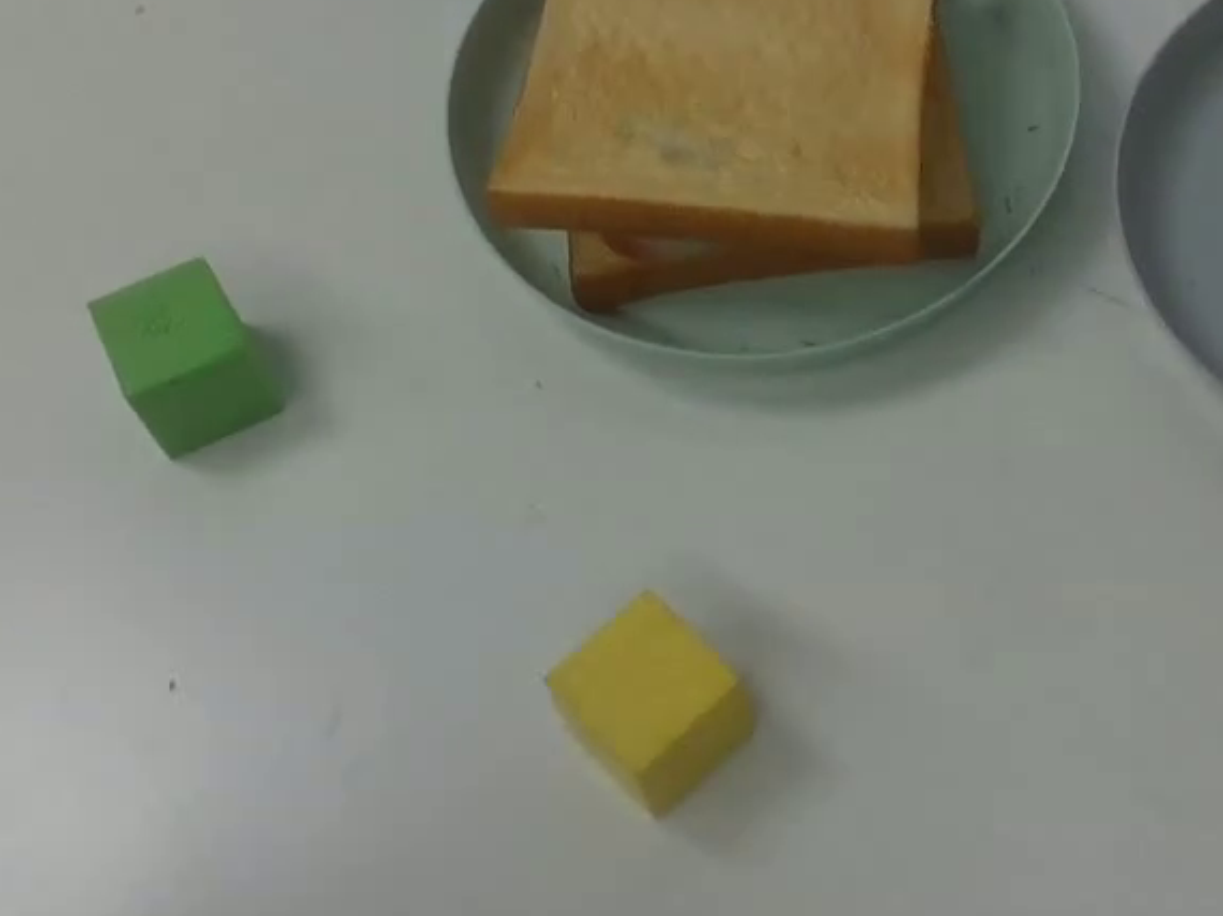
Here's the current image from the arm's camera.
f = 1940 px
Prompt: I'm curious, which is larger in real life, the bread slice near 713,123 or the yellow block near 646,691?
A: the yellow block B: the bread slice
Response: B

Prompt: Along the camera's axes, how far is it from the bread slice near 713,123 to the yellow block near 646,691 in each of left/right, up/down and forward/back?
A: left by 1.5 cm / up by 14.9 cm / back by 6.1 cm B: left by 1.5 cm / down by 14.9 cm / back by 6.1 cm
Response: B

